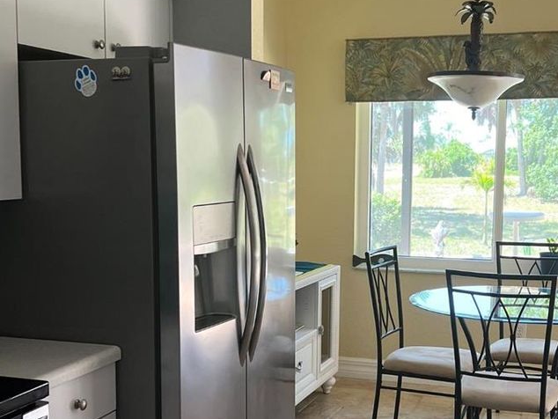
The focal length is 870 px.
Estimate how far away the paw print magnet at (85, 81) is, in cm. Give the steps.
Edges: (85, 64), (85, 97)
True size ~ 9.3 cm
Size in pixels = 97 - 64 = 33 px
Distance from the camera = focal length * true size / size in pixels = 870 * 9.3 / 33 = 245.2 cm
